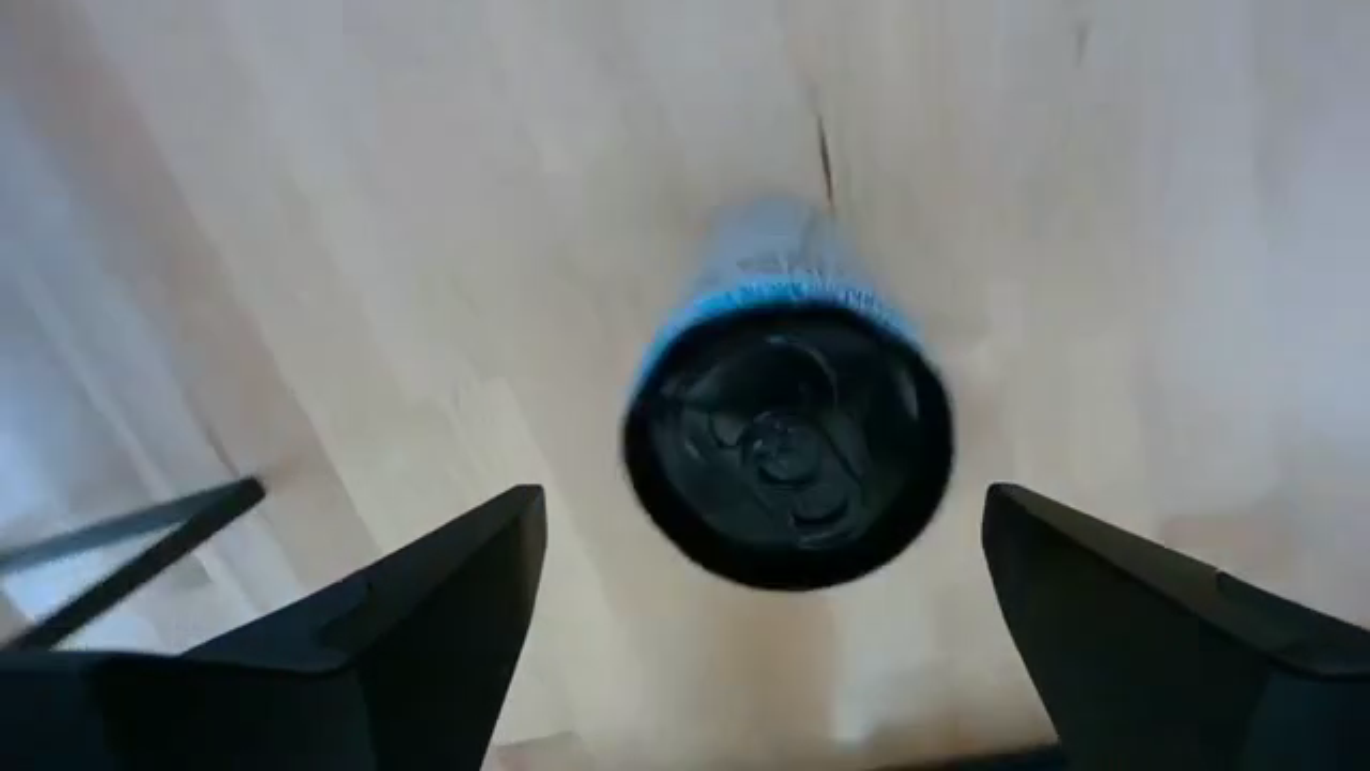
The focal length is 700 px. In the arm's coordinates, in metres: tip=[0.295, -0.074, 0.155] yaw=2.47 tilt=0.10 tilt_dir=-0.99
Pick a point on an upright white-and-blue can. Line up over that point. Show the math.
Upright white-and-blue can: at (786, 444)
Going straight down, the gripper lands at: (755, 507)
Error right in the picture ≈ 0.005 m
Error up in the picture ≈ 0.012 m
Picture right, in the arm's axes = (cos(yaw), sin(yaw)) = (cos(2.47), sin(2.47)) = (-0.783, 0.622)
Picture up, in the arm's axes = (-sin(yaw), cos(yaw)) = (-0.622, -0.783)
Move = error right × picture right + error up × picture up = 0.005 × (-0.783, 0.622) + 0.012 × (-0.622, -0.783) = (-0.011, -0.006) m
New position = tip + move = (0.295, -0.074) + (-0.011, -0.006) = (0.284, -0.080) m
Distance to move = √((-0.011)² + (-0.006)²) = 0.013 m
Lined up already (within 0.02 m)? 0.013 < 0.02, so yes
